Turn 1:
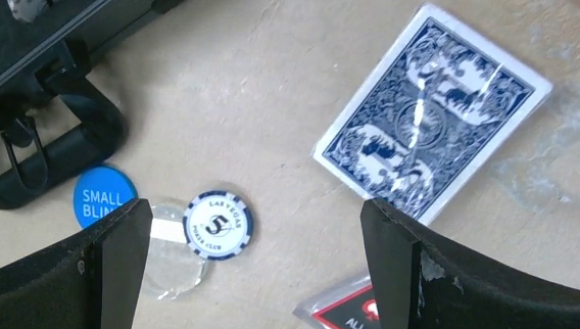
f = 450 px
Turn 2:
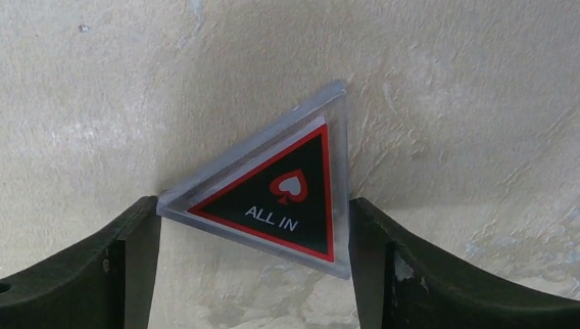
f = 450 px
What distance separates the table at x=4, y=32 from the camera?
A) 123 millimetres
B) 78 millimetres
A) 123 millimetres
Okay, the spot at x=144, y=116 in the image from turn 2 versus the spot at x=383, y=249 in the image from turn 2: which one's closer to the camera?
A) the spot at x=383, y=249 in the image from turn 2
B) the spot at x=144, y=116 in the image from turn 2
A) the spot at x=383, y=249 in the image from turn 2
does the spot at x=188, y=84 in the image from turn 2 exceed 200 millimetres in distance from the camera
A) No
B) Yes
A) No
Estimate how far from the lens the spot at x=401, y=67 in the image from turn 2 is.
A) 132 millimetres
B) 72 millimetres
A) 132 millimetres
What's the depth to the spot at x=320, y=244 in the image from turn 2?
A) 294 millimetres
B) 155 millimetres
B) 155 millimetres
